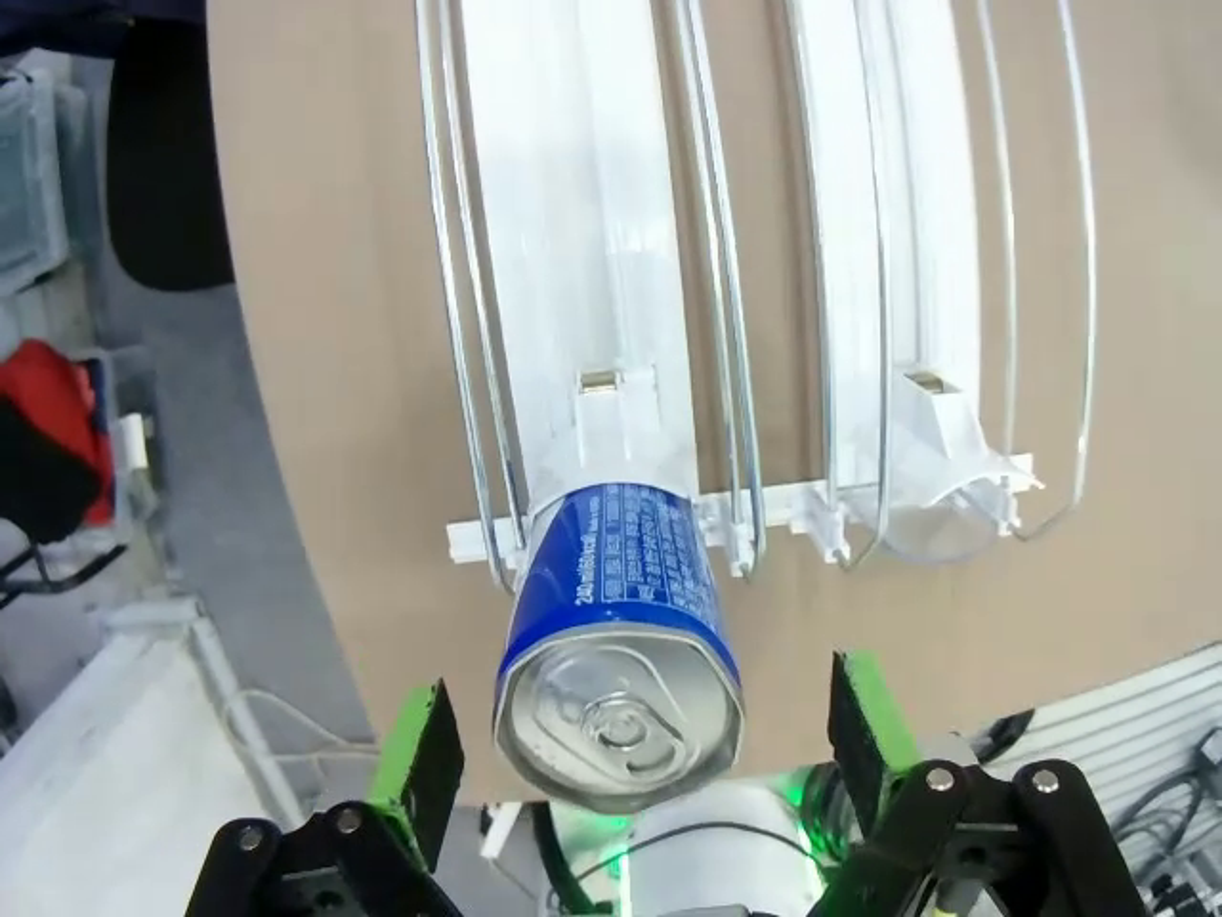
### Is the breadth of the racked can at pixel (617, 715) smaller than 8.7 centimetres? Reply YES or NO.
YES

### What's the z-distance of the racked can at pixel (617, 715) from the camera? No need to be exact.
Close to 13 centimetres.

